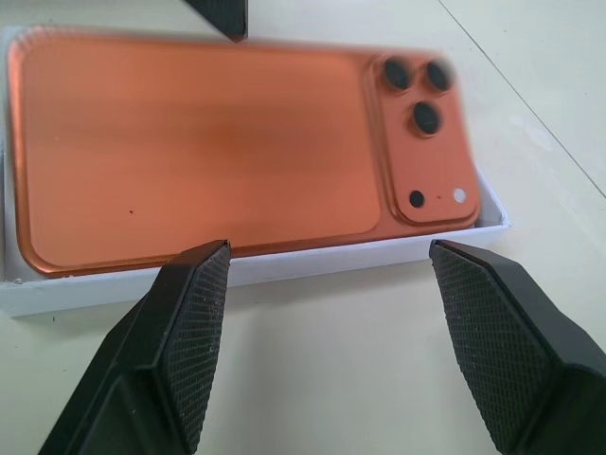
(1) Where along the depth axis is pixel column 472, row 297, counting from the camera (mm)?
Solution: It's 79 mm away.
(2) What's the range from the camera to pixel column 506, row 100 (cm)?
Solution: 24 cm from the camera.
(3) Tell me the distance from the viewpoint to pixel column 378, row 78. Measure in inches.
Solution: About 6 in from the camera.
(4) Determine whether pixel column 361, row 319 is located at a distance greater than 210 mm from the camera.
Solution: no
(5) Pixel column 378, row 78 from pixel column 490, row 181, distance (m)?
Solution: Approximately 0.08 m.
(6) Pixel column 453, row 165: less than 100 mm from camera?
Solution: no
